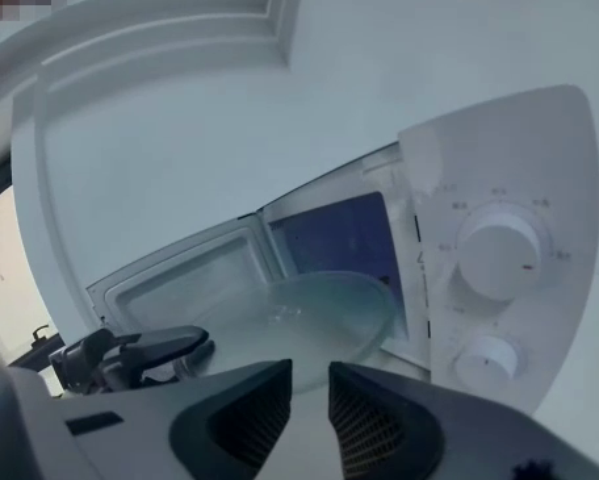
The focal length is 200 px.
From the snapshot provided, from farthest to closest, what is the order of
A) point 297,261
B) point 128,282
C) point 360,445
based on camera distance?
1. point 297,261
2. point 128,282
3. point 360,445

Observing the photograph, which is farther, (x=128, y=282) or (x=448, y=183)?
(x=128, y=282)

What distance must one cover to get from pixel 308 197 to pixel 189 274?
0.824 ft

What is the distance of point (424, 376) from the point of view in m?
0.18

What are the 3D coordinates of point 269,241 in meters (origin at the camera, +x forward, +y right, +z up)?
(0.405, -0.061, -0.002)

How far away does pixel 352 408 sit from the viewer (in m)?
0.07

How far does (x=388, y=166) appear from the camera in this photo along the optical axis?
0.471 feet

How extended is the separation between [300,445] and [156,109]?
81.6cm

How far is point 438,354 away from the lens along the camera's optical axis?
0.12 m

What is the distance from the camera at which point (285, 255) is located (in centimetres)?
41.7

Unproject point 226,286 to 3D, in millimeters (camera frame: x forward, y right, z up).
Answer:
(367, -142, -87)

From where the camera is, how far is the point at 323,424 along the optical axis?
17.5 centimetres

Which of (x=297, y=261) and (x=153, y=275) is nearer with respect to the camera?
(x=153, y=275)

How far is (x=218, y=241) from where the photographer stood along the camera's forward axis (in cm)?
35.3

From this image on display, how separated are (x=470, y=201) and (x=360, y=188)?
4.17 inches

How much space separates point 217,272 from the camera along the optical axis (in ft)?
1.17

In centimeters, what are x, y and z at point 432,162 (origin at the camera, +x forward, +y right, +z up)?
(8.9, 6.9, 4.2)

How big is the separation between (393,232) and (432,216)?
2.52 inches

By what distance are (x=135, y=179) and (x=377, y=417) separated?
0.68m

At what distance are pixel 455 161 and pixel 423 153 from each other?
0.059ft

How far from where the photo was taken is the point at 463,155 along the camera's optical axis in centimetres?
7.4

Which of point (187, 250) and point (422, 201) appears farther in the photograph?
point (187, 250)

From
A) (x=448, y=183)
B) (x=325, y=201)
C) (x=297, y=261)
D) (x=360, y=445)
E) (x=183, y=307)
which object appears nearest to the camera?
(x=360, y=445)
